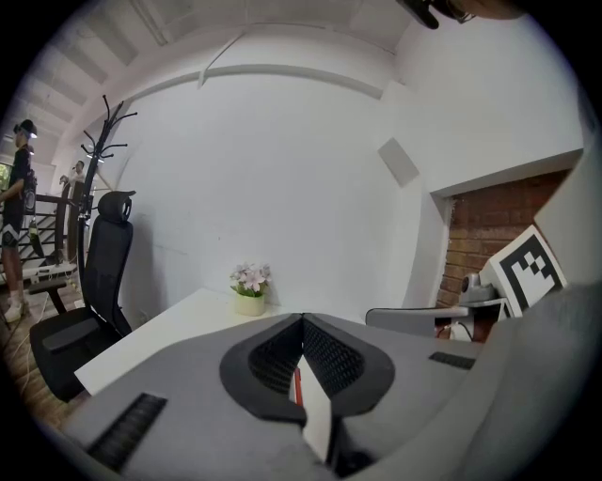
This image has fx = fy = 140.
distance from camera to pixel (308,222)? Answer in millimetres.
Around 658 millimetres.
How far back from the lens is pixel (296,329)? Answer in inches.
It's 3.7 inches away.
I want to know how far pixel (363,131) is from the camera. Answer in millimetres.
Depth: 684 millimetres.
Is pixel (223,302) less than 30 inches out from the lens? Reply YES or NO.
YES.
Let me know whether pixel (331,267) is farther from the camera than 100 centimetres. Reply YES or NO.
NO.
